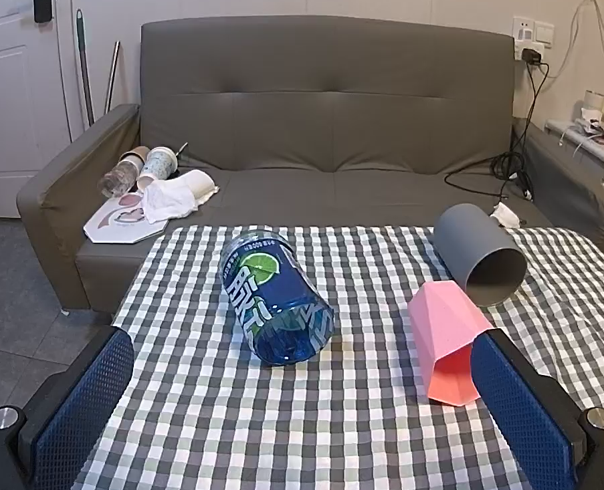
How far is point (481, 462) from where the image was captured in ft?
0.79

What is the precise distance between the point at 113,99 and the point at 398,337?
130.0 centimetres

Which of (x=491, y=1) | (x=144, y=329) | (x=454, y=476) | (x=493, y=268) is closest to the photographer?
(x=454, y=476)

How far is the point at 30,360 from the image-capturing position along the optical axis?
0.92 meters

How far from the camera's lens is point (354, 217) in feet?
3.19

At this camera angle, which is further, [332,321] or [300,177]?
[300,177]

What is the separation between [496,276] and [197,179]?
0.80 m

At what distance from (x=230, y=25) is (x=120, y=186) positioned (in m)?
0.56

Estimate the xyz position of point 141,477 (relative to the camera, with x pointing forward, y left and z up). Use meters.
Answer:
(0.228, 0.106, -0.157)

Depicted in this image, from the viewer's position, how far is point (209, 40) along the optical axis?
107.5 centimetres

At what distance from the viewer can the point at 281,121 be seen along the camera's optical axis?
1158 mm

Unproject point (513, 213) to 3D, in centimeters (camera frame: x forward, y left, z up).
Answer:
(90.1, -51.1, 6.9)

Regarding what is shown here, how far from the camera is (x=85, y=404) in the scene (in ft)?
0.26

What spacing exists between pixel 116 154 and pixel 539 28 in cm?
143.7

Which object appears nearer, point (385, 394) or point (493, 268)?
point (385, 394)

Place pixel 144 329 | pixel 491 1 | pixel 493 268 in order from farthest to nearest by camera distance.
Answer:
pixel 491 1 → pixel 493 268 → pixel 144 329

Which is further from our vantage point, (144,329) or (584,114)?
(584,114)

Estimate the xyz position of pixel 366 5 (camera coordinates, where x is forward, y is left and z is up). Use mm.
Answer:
(1100, -201, 731)

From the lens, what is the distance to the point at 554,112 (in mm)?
1258

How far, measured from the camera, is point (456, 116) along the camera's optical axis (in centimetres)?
114.0

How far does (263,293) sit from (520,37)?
1.34 metres

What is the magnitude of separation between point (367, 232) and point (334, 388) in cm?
23.6

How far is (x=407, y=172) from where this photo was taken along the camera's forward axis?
1191 mm
